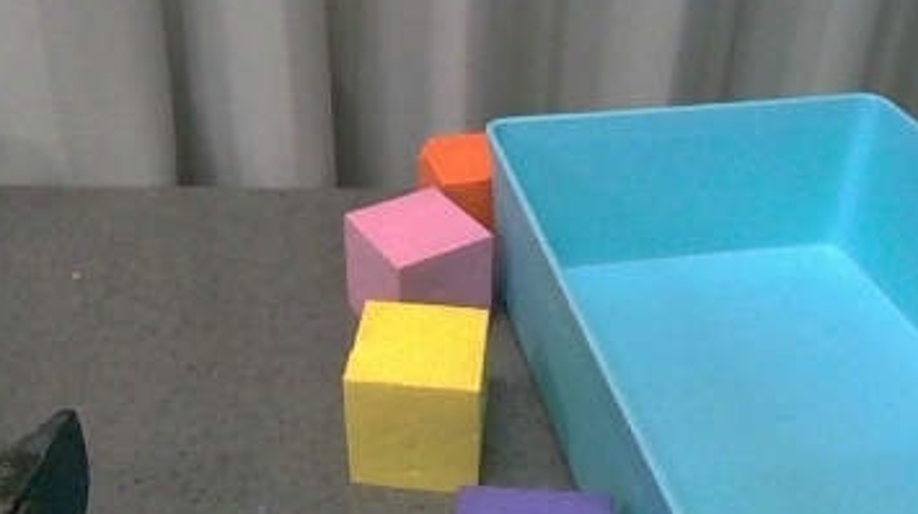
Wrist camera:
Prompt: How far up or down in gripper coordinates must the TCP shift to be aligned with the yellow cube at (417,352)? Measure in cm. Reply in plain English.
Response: Shift 20 cm down.

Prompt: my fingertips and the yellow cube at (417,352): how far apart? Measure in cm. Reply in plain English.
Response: 34 cm, roughly.

